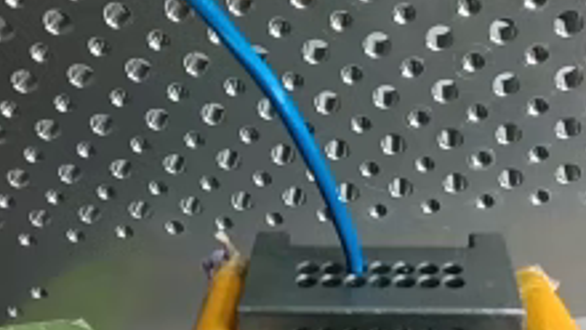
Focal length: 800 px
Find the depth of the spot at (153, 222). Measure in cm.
Measured from the camera, the spot at (153, 222) is 31.6 cm away.
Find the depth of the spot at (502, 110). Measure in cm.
Measured from the camera, the spot at (502, 110) is 26.4 cm away.
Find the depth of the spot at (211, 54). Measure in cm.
Measured from the camera, the spot at (211, 54) is 26.6 cm away.
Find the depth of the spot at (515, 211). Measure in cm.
Measured from the camera, the spot at (515, 211) is 29.1 cm away.
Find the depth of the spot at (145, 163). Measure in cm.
Measured from the camera, the spot at (145, 163) is 29.8 cm away.
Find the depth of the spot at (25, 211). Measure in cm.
Measured from the camera, the spot at (25, 211) is 32.0 cm away.
